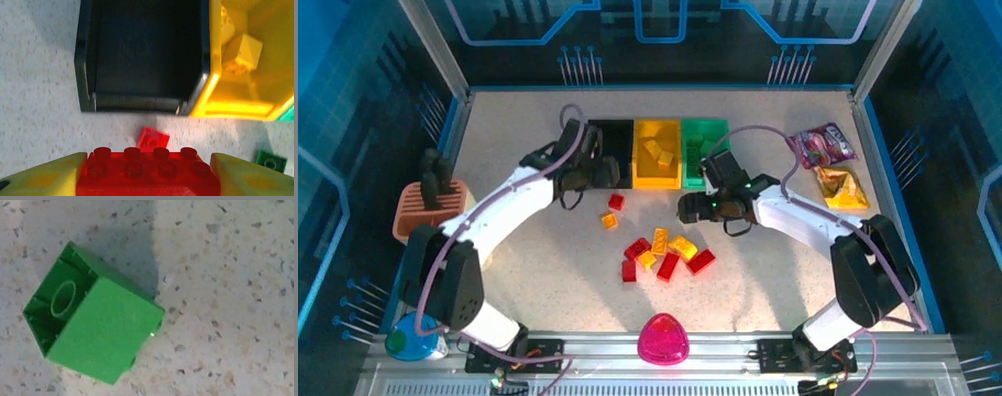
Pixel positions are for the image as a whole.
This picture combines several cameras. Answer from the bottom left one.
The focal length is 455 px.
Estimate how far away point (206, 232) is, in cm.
15.7
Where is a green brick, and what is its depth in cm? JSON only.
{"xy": [94, 314], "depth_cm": 13.7}
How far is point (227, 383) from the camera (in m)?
0.156
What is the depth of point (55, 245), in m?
0.170
